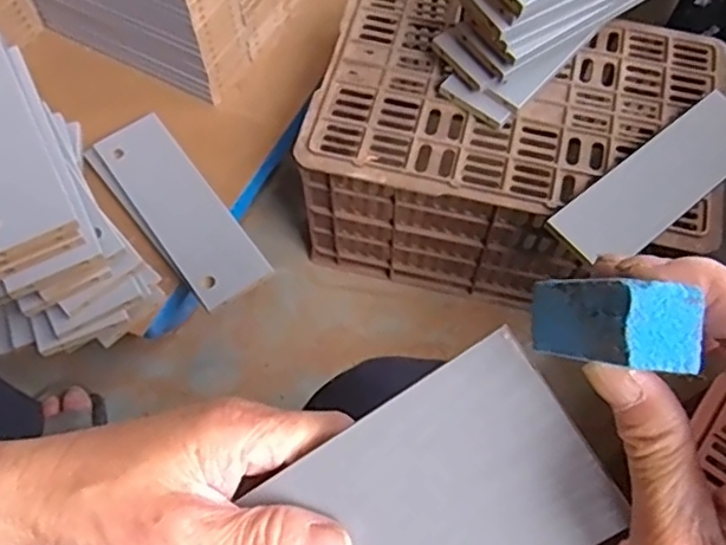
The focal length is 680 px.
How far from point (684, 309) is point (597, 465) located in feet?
0.27

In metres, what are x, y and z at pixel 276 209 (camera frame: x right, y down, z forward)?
(-0.126, -0.091, 1.004)

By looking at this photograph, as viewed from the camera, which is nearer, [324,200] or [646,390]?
[646,390]

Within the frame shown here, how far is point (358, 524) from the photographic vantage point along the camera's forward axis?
26.4 cm

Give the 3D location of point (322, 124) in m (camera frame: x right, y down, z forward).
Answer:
(-0.044, -0.161, 0.748)

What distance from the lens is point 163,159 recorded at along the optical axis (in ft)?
2.67

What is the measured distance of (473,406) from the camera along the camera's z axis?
0.25 m

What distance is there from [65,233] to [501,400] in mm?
454

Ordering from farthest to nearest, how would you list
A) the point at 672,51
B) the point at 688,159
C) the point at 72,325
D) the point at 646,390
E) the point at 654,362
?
the point at 672,51, the point at 688,159, the point at 72,325, the point at 646,390, the point at 654,362

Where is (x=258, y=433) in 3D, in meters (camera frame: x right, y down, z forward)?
(-0.041, 0.063, 0.267)

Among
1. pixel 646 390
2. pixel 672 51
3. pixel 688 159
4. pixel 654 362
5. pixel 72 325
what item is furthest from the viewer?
pixel 672 51

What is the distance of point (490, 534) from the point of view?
251 millimetres

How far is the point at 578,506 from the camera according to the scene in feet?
0.79

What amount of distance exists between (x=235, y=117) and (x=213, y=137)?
3.9cm

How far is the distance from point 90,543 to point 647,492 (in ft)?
0.64

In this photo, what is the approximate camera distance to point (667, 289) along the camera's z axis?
18.1 cm

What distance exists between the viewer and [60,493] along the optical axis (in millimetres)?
256

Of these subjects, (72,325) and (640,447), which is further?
(72,325)

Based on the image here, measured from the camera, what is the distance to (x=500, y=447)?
0.819ft

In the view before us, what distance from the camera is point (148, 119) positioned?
32.35 inches

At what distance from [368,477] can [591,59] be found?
66.3 centimetres

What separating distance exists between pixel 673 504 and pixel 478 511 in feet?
0.25

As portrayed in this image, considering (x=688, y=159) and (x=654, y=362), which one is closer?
(x=654, y=362)
